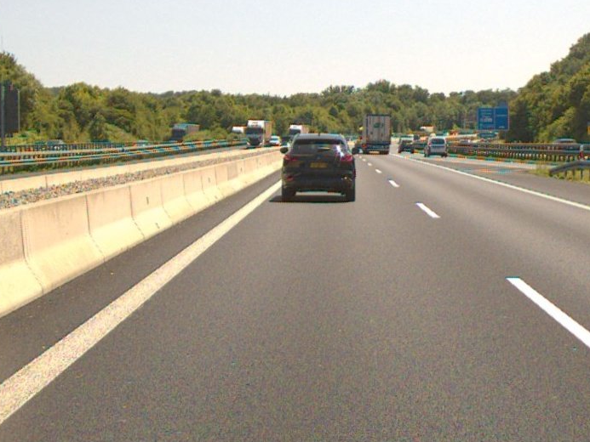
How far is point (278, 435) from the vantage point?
720 centimetres

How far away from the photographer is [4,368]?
30.1 feet

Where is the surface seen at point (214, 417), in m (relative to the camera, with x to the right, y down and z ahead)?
(-0.43, 1.02, 7.59)

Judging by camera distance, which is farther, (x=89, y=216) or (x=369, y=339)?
(x=89, y=216)

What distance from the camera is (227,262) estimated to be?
16995mm

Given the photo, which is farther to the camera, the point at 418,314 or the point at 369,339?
the point at 418,314

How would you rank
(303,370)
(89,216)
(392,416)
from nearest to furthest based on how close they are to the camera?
(392,416)
(303,370)
(89,216)

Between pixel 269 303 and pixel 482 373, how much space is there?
4018 millimetres

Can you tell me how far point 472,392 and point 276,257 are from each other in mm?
9497

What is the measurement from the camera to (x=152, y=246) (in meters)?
19.2

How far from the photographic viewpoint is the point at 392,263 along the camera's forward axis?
16.9 metres

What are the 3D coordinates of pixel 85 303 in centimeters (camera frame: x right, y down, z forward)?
(-192, 72, 1279)

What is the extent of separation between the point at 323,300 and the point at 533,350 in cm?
340

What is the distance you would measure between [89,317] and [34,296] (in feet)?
4.20

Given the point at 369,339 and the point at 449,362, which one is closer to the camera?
the point at 449,362

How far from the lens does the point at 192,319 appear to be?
452 inches

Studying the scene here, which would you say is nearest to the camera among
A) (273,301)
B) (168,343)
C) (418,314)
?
(168,343)

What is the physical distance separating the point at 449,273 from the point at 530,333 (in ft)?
16.9

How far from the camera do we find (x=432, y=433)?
23.9 feet

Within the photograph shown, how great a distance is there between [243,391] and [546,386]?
1.87 metres

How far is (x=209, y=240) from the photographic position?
20.2m

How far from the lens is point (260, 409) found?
7.97m

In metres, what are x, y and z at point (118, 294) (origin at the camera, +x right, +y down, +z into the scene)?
(-1.70, 0.67, 13.52)
